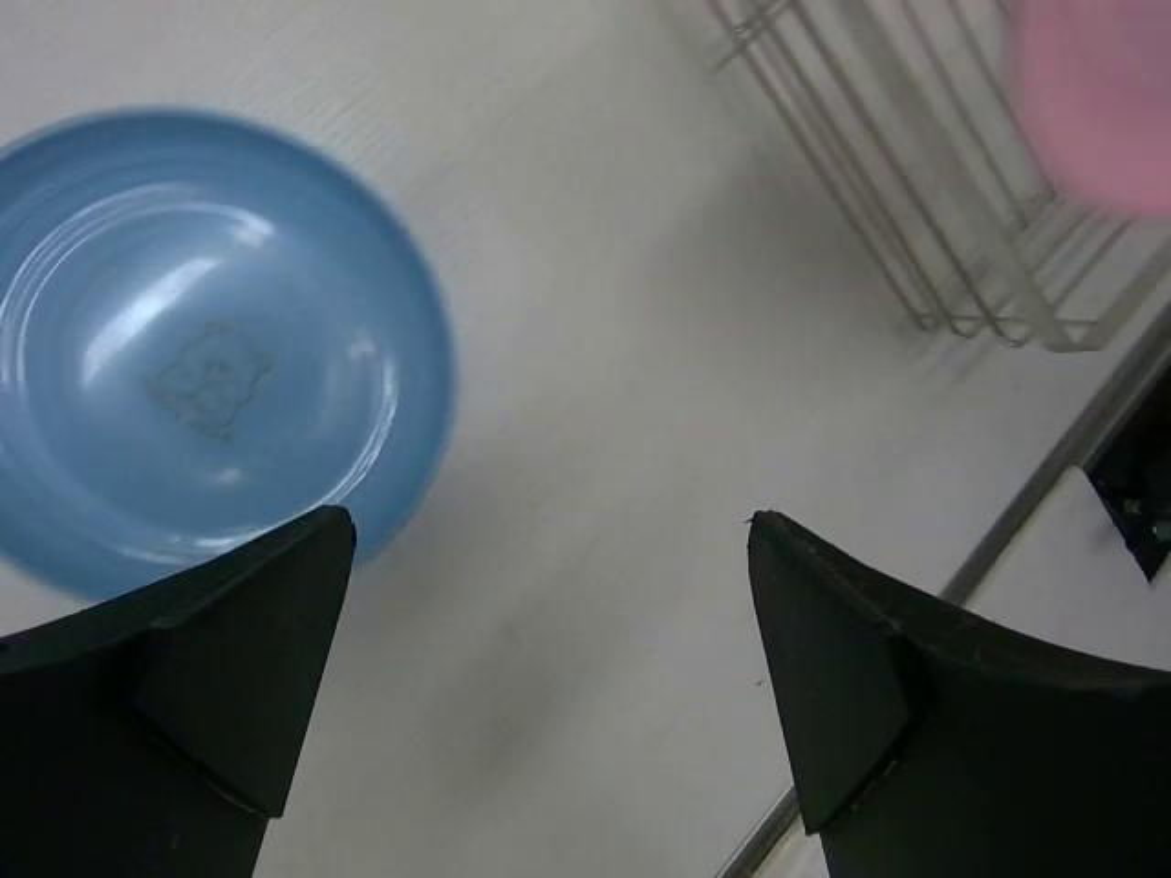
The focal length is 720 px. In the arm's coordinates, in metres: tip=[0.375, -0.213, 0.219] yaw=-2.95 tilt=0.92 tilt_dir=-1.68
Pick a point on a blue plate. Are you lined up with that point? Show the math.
Blue plate: pixel (225, 339)
Where the gripper would land if it went straight down: (417, 475)
Gap right in the image ≈ -0.077 m
Gap up in the image ≈ 0.058 m
Image right, in the arm's axes = (cos(yaw), sin(yaw)) = (cos(-2.95), sin(-2.95)) = (-0.982, -0.190)
Image up, in the arm's axes = (-sin(yaw), cos(yaw)) = (0.190, -0.982)
Move = gap right × image right + gap up × image up = -0.077 × (-0.982, -0.190) + 0.058 × (0.190, -0.982) = (0.087, -0.042) m
Target = tip + move = (0.375, -0.213) + (0.087, -0.042) = (0.462, -0.255) m
Distance to move = √(0.087² + (-0.042)²) = 0.097 m
Lined up (within 0.02 m)? 0.097 ≥ 0.02, so no
